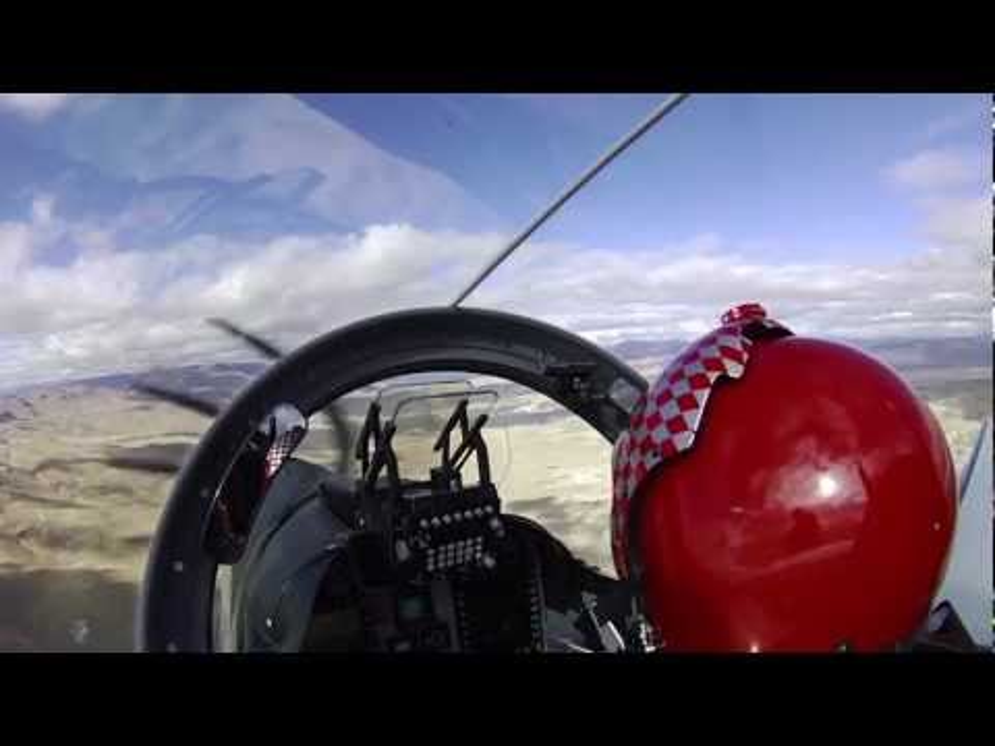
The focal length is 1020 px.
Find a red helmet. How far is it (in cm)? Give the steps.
Position in the image: (782, 496)
Edge pixels: (633, 417), (940, 579)
Size in pixels = √((940 - 633)² + (579 - 417)²) = 347 px
Actual size ≈ 27.0 cm
Depth = focal length · actual size / size in pixels = 1020 · 27.0 / 347 = 79.4 cm
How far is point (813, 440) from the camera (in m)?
0.784
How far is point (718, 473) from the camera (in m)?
0.800
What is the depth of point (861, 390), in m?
0.805
